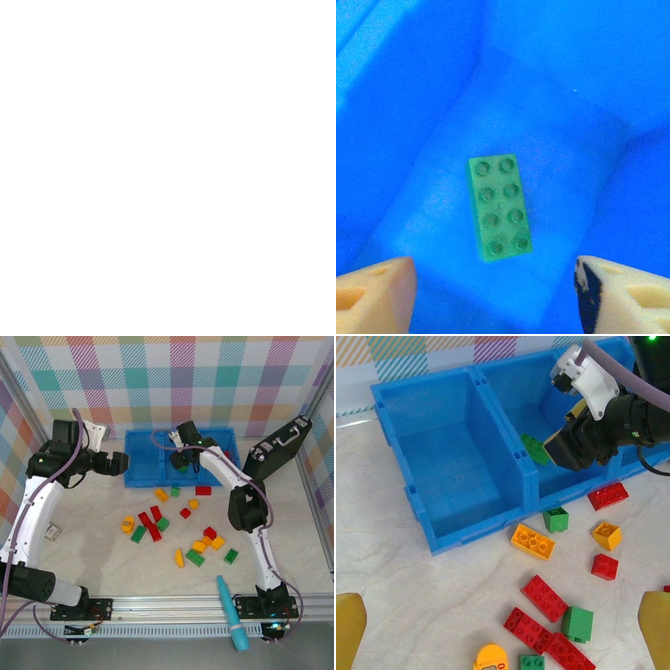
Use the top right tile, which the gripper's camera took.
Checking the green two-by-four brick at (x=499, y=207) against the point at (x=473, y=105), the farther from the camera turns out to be the point at (x=473, y=105).
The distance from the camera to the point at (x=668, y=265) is 11 cm.
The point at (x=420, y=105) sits 14 cm from the camera.
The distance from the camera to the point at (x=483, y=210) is 17 cm.
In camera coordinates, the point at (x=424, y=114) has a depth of 15 cm.
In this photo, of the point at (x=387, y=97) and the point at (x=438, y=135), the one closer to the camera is the point at (x=387, y=97).
